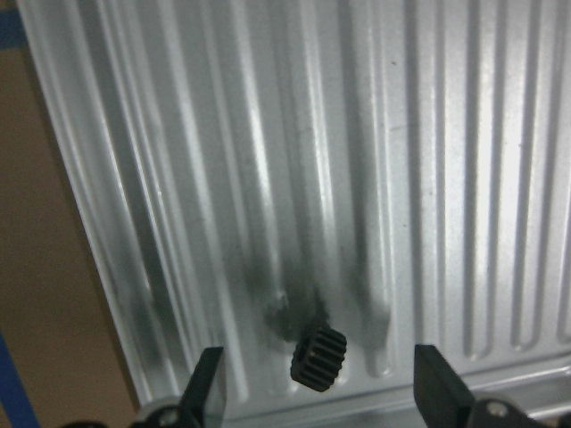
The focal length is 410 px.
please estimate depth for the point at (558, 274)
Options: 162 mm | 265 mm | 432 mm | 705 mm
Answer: 162 mm
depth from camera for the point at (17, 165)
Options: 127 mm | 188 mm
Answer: 127 mm
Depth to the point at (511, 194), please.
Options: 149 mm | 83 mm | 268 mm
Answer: 149 mm
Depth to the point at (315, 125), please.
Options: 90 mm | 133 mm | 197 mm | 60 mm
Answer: 133 mm
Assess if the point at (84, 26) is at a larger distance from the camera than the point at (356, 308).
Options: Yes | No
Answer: No
